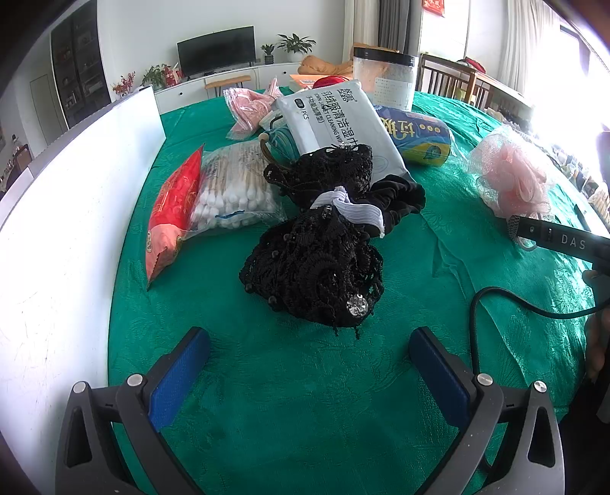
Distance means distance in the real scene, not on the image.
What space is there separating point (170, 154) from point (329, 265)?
0.283m

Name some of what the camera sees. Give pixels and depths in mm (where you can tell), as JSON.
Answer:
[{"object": "blue-yellow pack", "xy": [416, 133], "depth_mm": 178}, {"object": "clear gem", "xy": [357, 305]}, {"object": "red packet", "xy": [172, 206], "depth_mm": 137}, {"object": "black scrunchie", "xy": [404, 194], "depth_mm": 128}, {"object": "green-clothed worktop", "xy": [305, 400], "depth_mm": 93}, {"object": "white elastic band", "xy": [349, 208]}]

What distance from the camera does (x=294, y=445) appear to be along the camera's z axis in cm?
7.9

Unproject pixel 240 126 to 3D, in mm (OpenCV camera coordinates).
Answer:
(-85, -168, 248)

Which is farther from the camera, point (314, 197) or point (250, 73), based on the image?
point (250, 73)

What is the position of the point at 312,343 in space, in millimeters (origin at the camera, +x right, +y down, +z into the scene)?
(2, 40, 110)

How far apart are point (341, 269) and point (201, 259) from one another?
3.85 inches

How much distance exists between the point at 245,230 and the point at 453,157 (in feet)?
0.882

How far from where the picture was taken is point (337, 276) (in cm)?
8.7

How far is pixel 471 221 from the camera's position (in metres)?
0.166

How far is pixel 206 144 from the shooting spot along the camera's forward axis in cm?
25.1

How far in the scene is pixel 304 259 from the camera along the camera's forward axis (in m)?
0.094

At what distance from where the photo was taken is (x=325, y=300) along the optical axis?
0.283ft

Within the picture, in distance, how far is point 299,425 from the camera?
8.5 cm

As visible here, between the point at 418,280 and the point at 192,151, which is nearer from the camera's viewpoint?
the point at 418,280

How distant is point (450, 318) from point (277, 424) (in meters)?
0.108

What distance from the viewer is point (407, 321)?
4.57 inches

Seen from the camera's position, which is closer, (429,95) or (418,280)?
(418,280)
